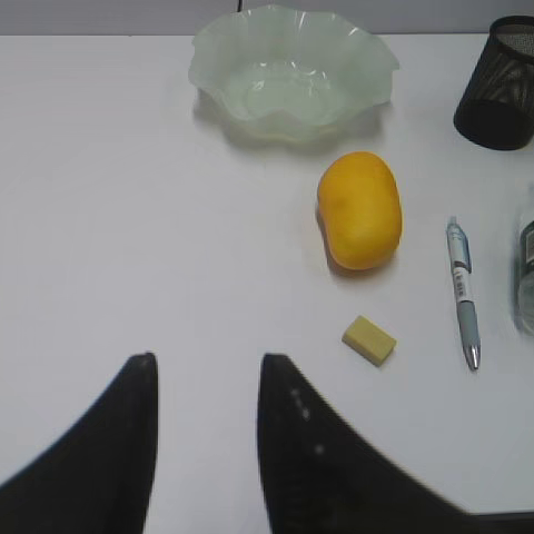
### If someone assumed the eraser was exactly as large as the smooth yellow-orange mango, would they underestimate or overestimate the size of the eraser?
overestimate

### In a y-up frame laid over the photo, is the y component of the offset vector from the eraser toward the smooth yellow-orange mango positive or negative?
positive

